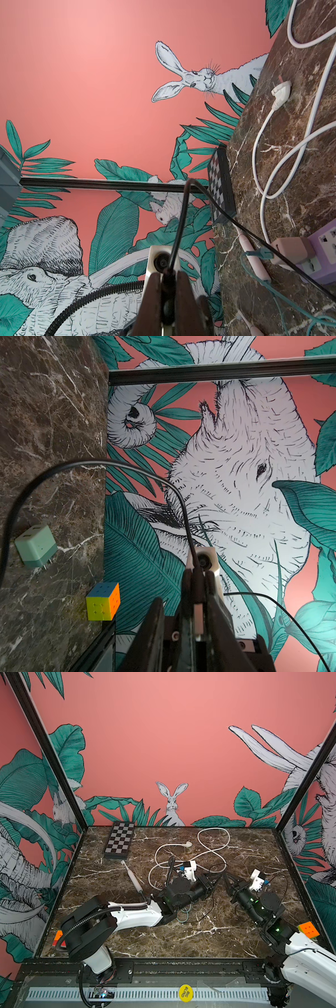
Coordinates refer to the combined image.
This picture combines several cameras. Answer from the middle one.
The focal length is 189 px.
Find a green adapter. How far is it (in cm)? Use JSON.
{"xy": [36, 545], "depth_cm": 26.7}
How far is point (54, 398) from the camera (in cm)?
34.4
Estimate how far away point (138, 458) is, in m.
0.64
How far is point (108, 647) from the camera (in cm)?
52.4
